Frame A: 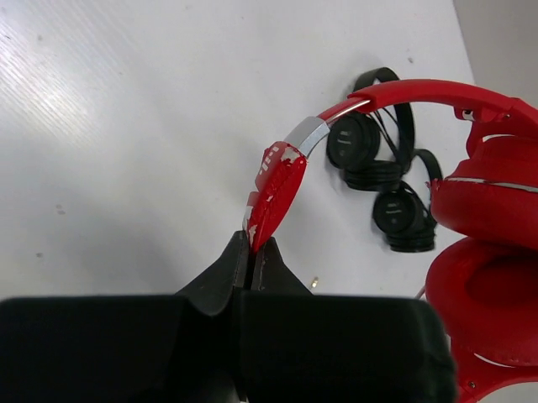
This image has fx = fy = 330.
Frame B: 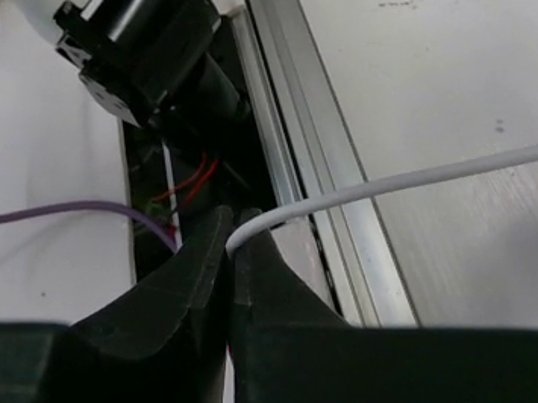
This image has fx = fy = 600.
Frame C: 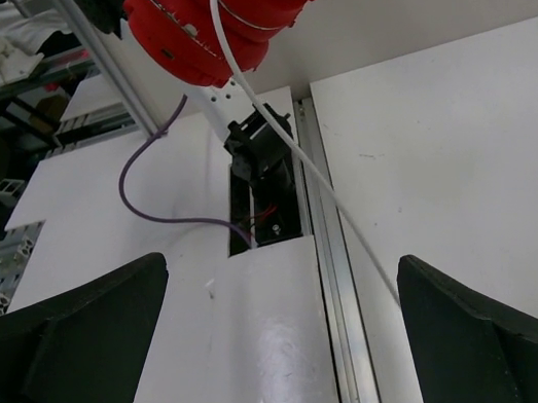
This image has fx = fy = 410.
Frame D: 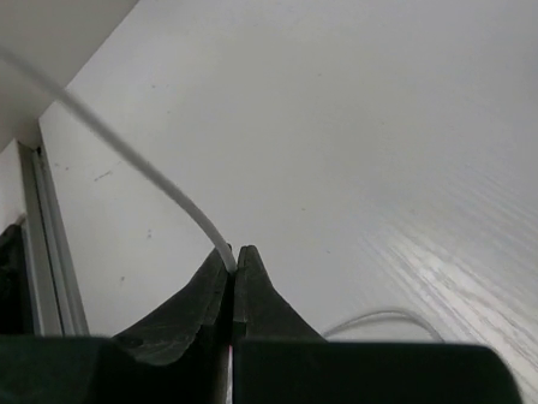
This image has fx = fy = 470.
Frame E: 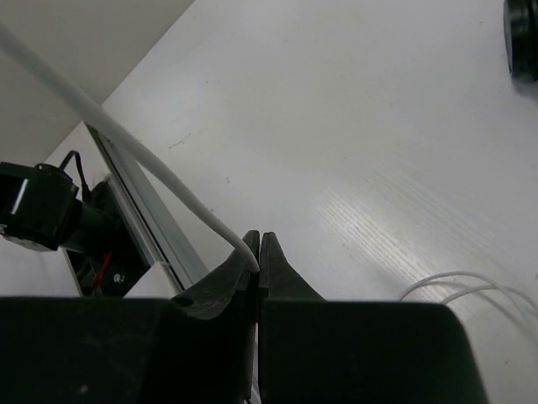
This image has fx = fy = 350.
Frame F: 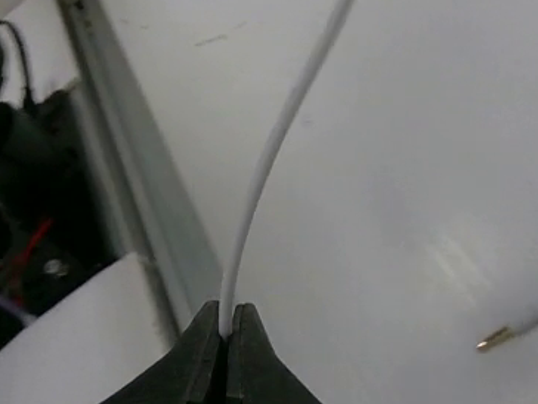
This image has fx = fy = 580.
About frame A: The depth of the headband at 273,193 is 124 mm.
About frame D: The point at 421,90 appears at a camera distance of 283 mm.
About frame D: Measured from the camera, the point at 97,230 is 424 mm away.
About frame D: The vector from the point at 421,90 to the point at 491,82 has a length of 39 mm.
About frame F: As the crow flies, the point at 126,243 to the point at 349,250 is 146 mm.
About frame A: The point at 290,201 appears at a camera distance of 129 mm.
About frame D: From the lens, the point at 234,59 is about 423 mm away.
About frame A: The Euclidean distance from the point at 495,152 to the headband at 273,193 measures 110 mm.
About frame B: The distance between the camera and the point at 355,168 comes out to 378 mm.
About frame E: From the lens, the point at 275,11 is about 503 mm away.
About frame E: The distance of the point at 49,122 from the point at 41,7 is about 188 mm.
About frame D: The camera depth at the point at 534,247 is 207 mm.
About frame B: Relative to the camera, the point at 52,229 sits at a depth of 462 mm.
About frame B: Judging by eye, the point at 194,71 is 360 mm from the camera.
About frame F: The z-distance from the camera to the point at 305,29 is 383 mm.
